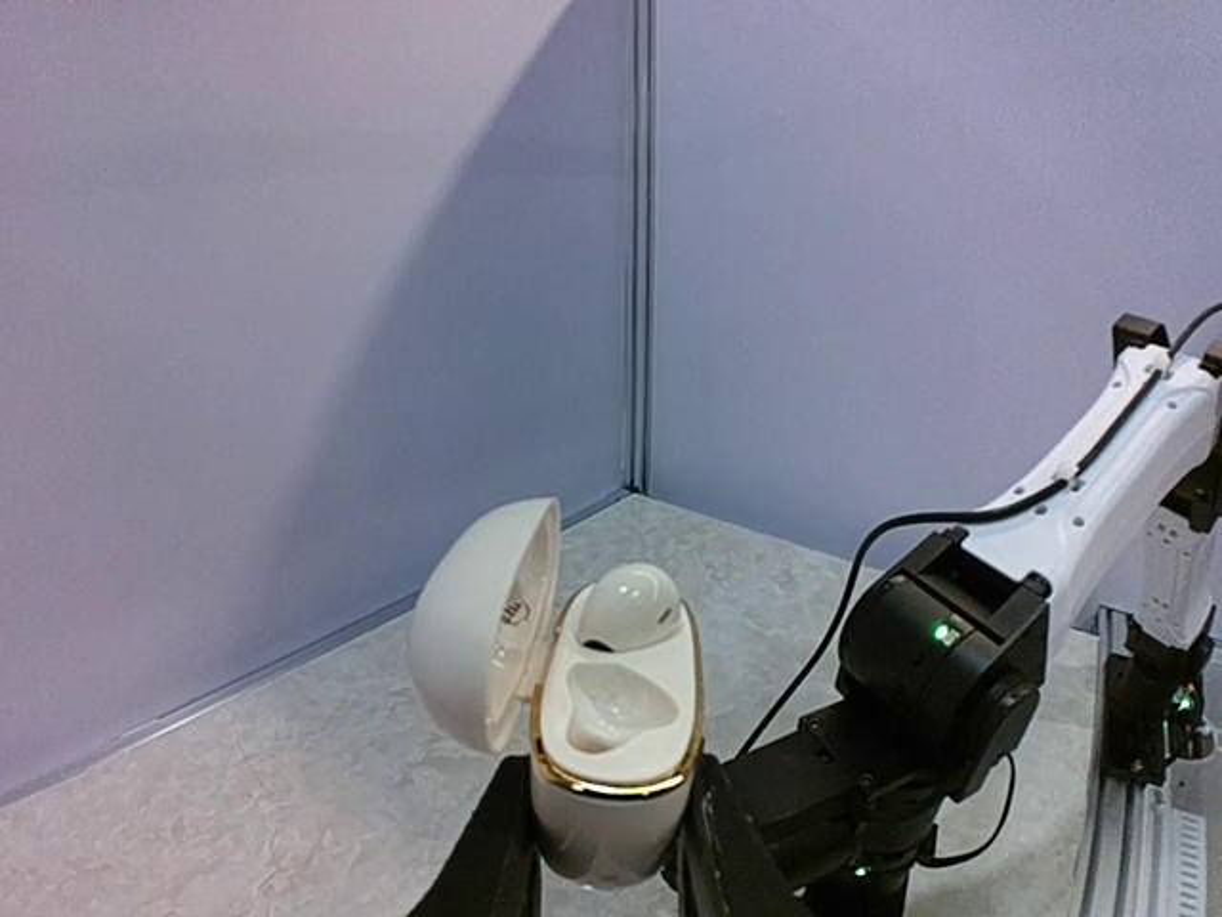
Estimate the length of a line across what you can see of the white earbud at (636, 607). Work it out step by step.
True size ≈ 1.5 cm
Endpoints: (585, 607), (682, 607)
Apparent size = 682 - 585 = 97 px
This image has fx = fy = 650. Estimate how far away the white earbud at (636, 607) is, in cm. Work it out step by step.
Distance from the camera = focal length × true size / apparent size = 650 × 1.5 / 97 = 10.1 cm
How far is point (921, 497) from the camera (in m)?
0.78
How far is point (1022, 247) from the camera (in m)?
0.61
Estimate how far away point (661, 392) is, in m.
1.01
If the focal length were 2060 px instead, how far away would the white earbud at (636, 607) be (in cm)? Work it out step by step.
Distance from the camera = focal length × true size / apparent size = 2060 × 1.5 / 97 = 31.9 cm
